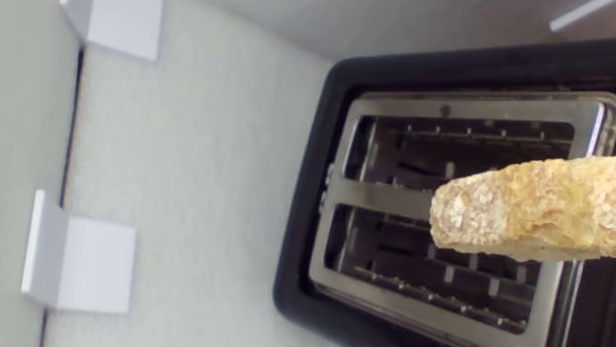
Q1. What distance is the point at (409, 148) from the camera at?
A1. 21.1 in

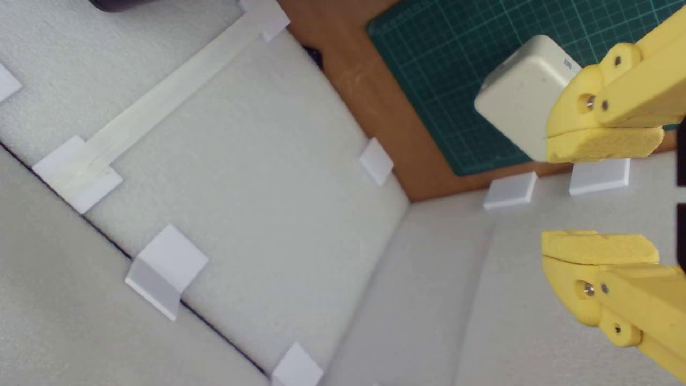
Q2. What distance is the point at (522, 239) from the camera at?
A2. 24.9 in

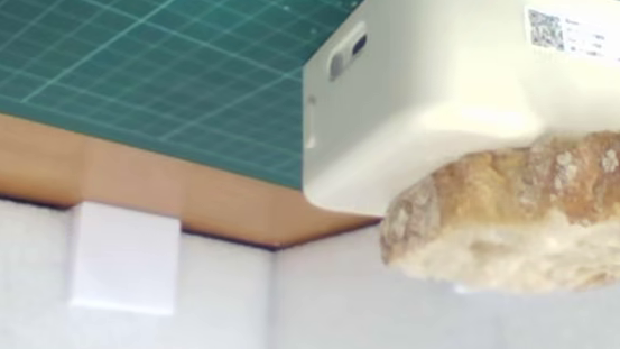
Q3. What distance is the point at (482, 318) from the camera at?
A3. 21.0 in

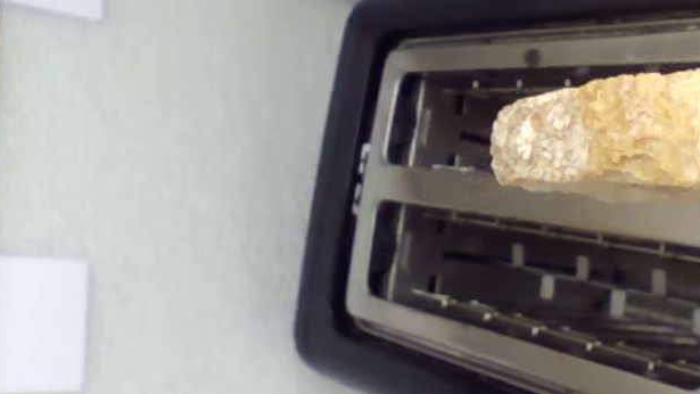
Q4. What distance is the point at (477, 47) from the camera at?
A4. 16.6 in

